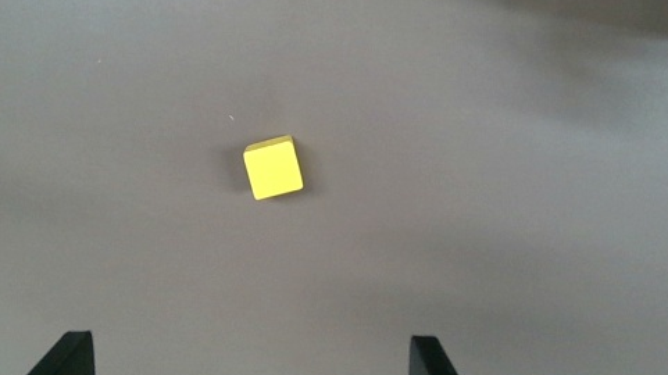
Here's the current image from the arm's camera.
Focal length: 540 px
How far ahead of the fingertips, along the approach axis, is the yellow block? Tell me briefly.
Roughly 36.6cm ahead of the tips.

